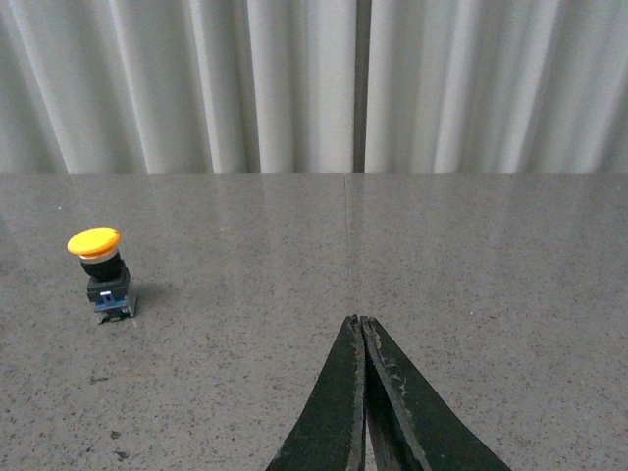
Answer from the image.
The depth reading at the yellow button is 31.0 centimetres.
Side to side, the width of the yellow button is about 3.7 centimetres.
